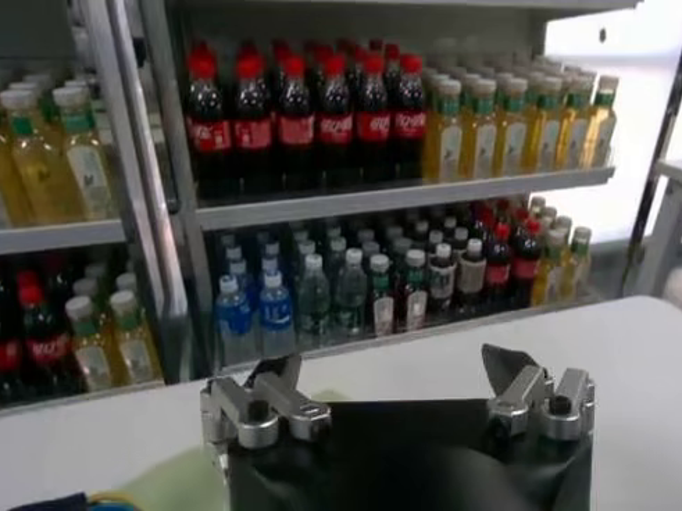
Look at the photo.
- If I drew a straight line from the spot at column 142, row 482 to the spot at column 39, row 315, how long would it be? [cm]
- Around 68.5 centimetres
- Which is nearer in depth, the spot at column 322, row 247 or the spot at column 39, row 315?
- The spot at column 39, row 315
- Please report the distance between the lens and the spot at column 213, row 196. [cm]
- Around 83.8 centimetres
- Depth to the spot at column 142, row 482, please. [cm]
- Around 26.2 centimetres
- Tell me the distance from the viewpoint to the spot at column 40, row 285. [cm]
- Around 84.1 centimetres
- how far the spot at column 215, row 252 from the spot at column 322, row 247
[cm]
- Around 23.3 centimetres
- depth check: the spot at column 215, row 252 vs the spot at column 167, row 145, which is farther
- The spot at column 215, row 252
